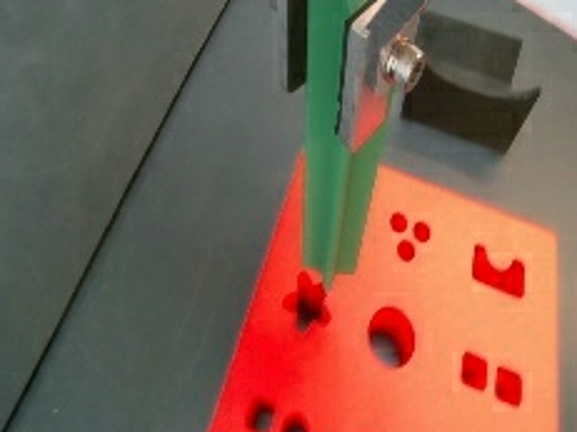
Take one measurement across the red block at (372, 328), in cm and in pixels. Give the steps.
Physical span ≈ 23.9 cm
Edge pixels: (246, 328), (555, 328)
Span in pixels = 555 - 246 = 309 px
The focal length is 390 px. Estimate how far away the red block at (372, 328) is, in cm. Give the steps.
Distance = focal length · physical span / span in pixels = 390 · 23.9 / 309 = 30.2 cm
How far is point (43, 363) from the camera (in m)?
0.33
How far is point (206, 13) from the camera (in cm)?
49.3
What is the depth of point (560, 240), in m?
0.39
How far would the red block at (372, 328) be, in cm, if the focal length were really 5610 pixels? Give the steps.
Distance = focal length · physical span / span in pixels = 5610 · 23.9 / 309 = 433.9 cm
